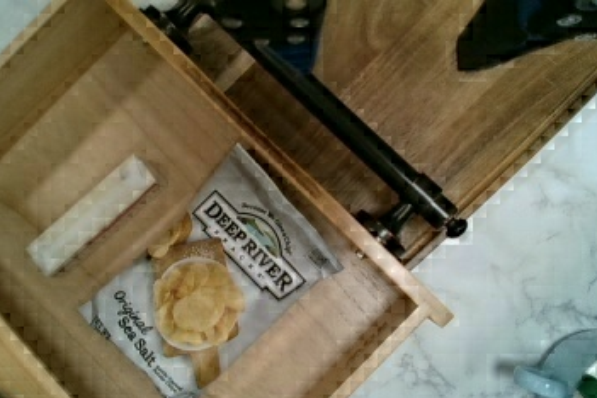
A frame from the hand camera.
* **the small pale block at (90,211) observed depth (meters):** 0.412
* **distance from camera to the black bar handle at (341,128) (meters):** 0.383
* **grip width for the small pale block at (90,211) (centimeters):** 2.8
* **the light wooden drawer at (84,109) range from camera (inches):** 18.0
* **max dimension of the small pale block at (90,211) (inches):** 4.5
